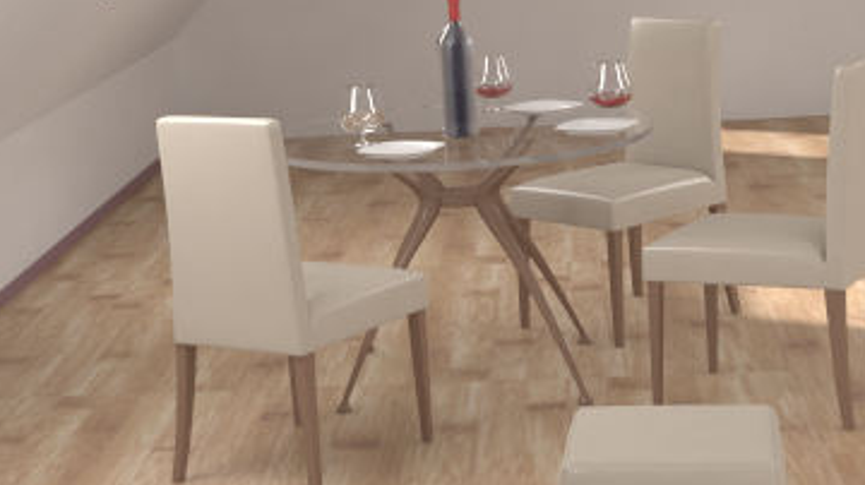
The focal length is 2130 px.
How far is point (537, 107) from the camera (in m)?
6.79
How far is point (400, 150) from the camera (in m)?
6.12
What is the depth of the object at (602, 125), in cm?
632.9
